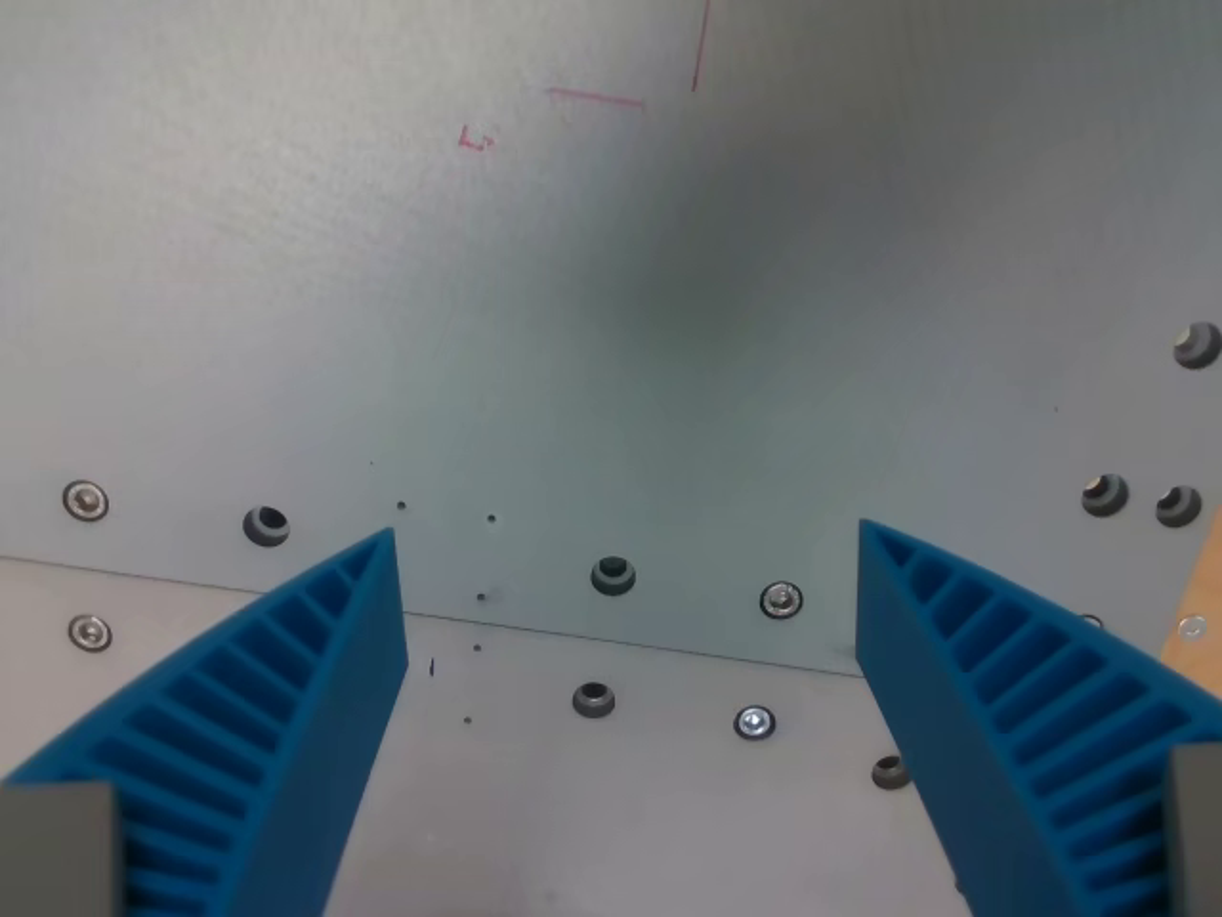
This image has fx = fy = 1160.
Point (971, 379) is 0.00 meters above the table.
